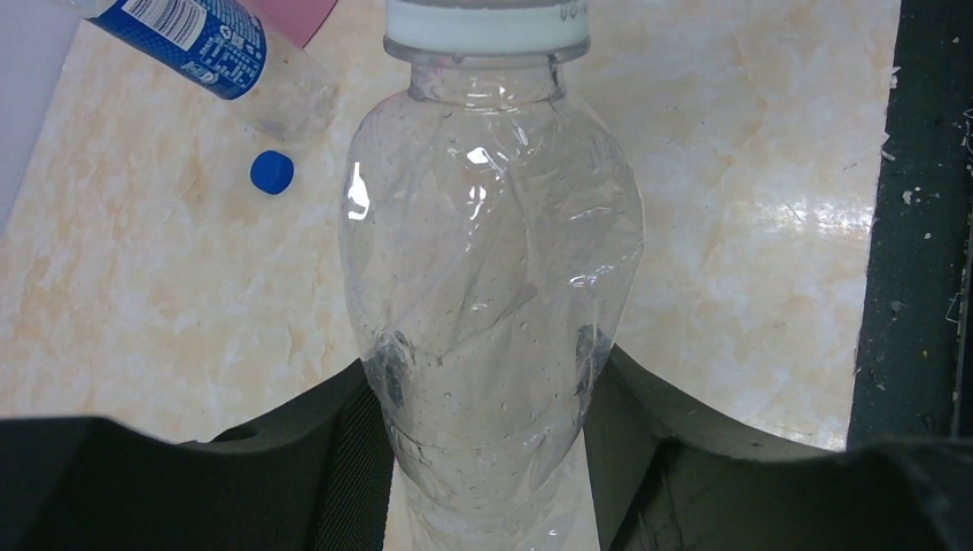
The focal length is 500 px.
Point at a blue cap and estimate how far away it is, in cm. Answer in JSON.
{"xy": [272, 171], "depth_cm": 35.0}
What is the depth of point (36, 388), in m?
0.415
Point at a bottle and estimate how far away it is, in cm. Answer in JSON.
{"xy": [201, 35], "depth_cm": 25.8}
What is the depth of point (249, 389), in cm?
33.1
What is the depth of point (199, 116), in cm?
41.1
